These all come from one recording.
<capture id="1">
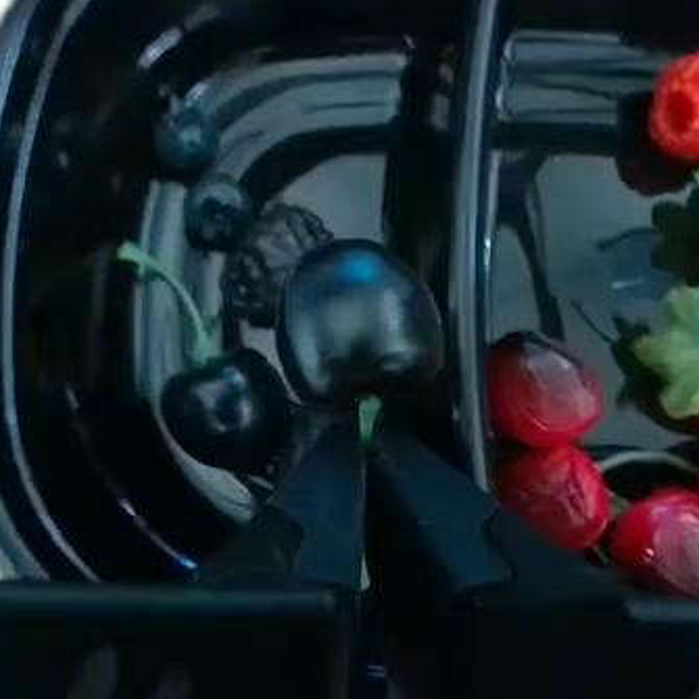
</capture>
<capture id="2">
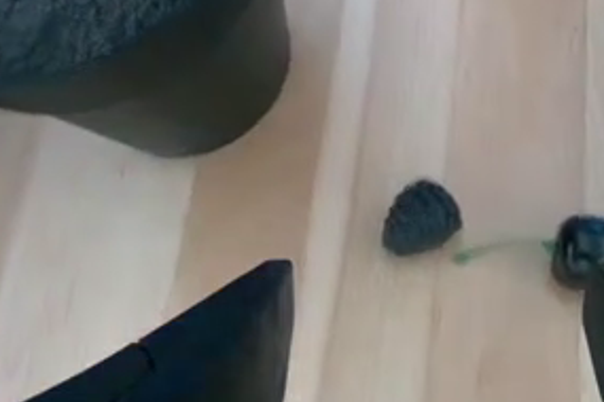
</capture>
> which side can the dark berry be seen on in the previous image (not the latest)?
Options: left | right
left
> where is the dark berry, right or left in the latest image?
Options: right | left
right
